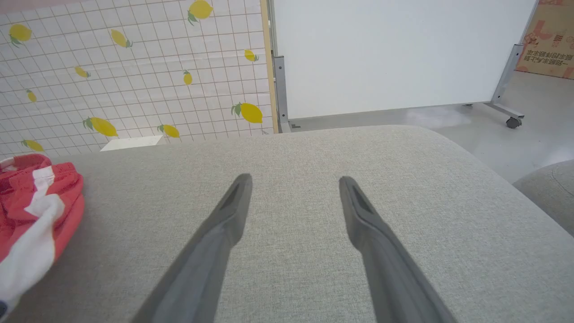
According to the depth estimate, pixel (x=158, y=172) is 31.9 centimeters from the camera.
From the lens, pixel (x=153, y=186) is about 29.1 centimeters away.
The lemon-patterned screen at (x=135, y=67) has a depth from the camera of 74.1 centimeters.
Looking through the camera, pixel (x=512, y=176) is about 76.2 centimeters away.
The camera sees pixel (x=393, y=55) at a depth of 97.1 centimeters.
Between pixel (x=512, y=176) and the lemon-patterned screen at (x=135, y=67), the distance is 137.7 centimeters.
